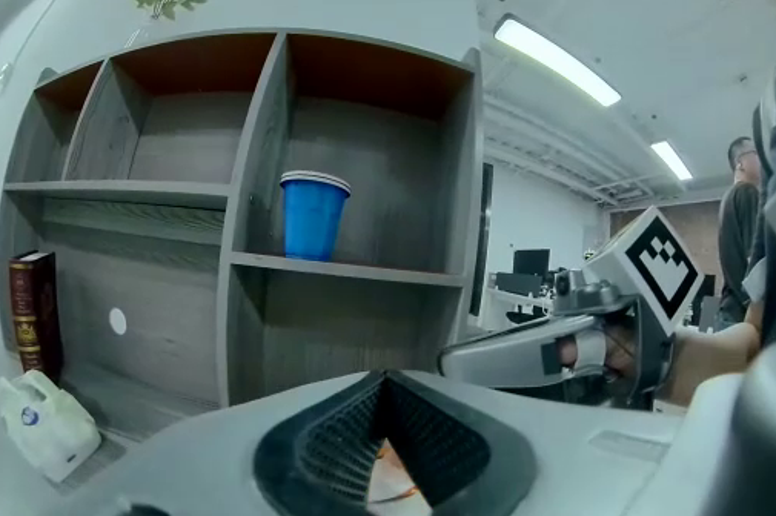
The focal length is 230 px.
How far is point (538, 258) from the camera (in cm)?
250.6
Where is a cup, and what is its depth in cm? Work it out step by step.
Location: (314, 214)
Edge pixels: (315, 172), (315, 260)
Span in the image = 260 - 172 = 88 px
Physical span ~ 8.5 cm
Distance from the camera = focal length * physical span / span in the image = 230 * 8.5 / 88 = 22.2 cm
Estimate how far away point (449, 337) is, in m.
0.265
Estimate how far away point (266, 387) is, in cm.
34.8
